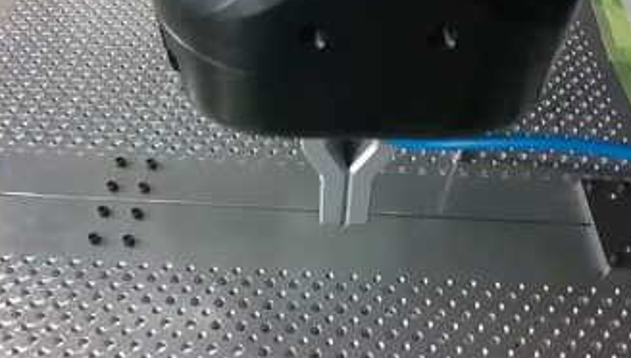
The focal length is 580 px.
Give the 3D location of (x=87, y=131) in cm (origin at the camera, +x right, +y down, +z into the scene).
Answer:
(-23.5, -4.9, 59.8)

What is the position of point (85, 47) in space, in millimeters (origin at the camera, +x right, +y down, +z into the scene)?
(-271, -156, 686)

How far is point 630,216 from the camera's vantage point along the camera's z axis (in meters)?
0.544

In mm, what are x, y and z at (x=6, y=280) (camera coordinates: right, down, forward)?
(-258, 85, 486)

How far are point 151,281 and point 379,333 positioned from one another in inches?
7.64

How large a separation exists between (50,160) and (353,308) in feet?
1.080

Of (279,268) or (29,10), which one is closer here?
(279,268)

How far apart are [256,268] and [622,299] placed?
306 mm

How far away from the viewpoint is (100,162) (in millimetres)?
572

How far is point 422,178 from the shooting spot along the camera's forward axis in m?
0.571

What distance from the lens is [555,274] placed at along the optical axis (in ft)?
1.661

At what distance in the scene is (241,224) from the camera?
1.737ft

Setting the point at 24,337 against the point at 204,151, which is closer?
the point at 24,337

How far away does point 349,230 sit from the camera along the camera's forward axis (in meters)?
0.530

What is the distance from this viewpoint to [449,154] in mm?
593

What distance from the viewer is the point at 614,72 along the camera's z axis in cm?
68.2

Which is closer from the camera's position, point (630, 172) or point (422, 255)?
point (422, 255)

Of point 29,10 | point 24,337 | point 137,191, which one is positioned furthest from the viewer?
point 29,10

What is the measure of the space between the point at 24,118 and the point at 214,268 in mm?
281

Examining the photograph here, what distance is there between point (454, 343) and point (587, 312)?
0.116 meters

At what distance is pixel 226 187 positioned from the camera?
556mm

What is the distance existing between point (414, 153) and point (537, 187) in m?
0.121

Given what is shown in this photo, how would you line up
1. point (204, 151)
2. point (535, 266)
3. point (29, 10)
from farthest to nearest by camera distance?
point (29, 10), point (204, 151), point (535, 266)
